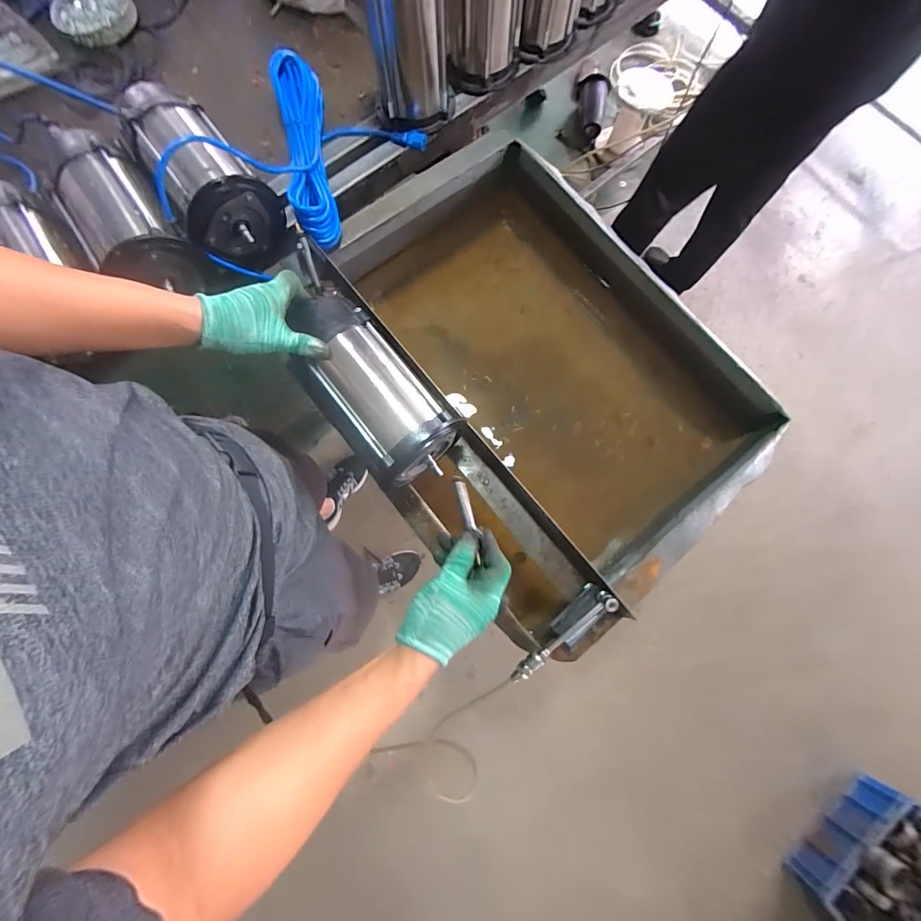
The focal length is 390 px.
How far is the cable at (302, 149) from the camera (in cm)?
66.0
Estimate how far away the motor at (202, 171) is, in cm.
60.9
